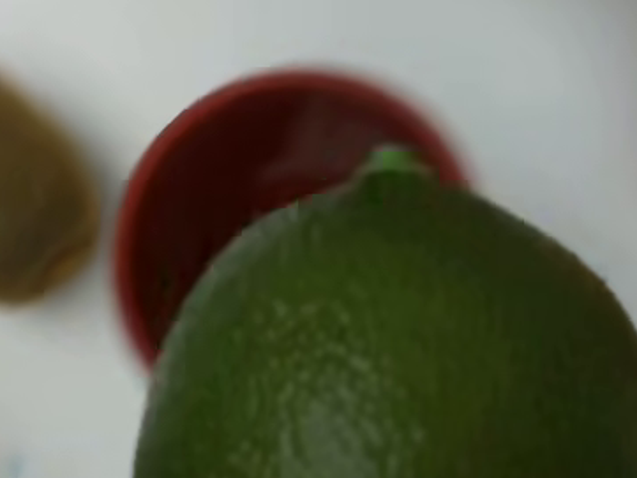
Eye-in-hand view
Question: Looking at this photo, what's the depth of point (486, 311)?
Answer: 9.2 centimetres

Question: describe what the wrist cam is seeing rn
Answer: A green citrus fruit, likely a lime, fills the lower right of the view very close to the camera. Behind it is a blurry red round container on a white surface. A blurry brownish-green object is partly cut off at the left edge.

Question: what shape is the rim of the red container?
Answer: The visible part of the rim is round.

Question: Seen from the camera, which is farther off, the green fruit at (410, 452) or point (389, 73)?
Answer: Point (389, 73)

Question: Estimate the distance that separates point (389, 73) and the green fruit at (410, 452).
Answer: 26.5 centimetres

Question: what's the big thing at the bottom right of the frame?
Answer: A green citrus fruit, probably a lime

